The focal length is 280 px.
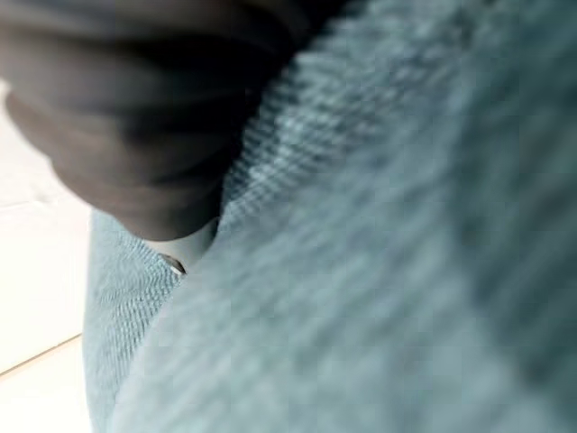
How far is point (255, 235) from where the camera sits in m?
0.09

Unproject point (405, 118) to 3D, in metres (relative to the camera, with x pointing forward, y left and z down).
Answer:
(0.072, -0.033, -0.029)

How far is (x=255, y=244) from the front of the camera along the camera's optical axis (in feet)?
0.29

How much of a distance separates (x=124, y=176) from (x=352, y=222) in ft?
0.18

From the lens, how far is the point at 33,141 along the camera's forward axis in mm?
65

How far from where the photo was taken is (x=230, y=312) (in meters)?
0.08

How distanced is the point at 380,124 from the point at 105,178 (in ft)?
0.23

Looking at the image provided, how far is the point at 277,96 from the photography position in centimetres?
6.4

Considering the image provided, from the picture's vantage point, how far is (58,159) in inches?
2.60

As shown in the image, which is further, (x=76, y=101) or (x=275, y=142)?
(x=275, y=142)

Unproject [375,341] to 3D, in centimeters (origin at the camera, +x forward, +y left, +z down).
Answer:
(6.0, -2.1, 2.3)

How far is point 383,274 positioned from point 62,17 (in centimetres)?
7.2

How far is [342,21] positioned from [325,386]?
0.301 ft

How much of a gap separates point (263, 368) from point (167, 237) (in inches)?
1.75

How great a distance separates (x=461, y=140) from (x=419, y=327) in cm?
4.1

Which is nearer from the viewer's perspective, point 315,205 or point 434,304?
point 434,304

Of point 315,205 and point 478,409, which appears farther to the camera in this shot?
point 315,205

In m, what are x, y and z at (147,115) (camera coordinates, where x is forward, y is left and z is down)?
(0.051, 0.023, -0.021)

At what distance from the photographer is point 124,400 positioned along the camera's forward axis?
0.07 m

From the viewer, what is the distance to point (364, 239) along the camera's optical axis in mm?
70

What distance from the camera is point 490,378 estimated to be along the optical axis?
0.05 m
